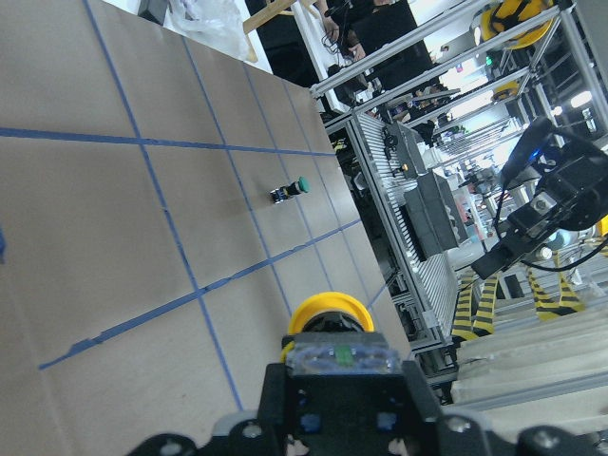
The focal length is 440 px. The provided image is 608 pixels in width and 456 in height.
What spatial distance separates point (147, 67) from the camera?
70.7 cm

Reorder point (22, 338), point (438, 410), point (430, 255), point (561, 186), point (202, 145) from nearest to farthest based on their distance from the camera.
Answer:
point (438, 410), point (22, 338), point (561, 186), point (202, 145), point (430, 255)

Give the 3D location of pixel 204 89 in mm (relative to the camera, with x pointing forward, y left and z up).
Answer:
(841, 203, 262)

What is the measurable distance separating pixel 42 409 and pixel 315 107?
121.3 cm

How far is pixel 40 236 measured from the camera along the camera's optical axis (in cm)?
45.1

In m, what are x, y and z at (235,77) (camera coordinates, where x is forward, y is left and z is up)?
(0.978, 0.169, 0.331)

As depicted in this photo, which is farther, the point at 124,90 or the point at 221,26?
the point at 221,26

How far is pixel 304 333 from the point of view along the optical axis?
0.167 metres

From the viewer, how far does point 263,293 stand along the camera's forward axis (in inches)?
30.84

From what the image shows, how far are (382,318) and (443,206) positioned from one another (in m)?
0.976

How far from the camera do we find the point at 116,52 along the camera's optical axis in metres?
0.652

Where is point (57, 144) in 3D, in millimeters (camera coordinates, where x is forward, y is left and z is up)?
(507, 291, 95)

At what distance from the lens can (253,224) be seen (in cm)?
83.3

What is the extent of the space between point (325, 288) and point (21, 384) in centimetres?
69.9

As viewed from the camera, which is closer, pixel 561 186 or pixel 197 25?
pixel 561 186

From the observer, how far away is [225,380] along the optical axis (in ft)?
2.030

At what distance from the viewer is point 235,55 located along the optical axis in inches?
45.50

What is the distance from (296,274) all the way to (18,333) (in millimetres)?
571

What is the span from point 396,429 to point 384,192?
1.996 meters

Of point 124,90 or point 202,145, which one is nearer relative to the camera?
point 124,90

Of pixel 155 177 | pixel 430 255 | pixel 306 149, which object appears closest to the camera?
pixel 155 177

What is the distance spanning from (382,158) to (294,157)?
1272 millimetres

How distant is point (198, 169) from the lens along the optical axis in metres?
0.738
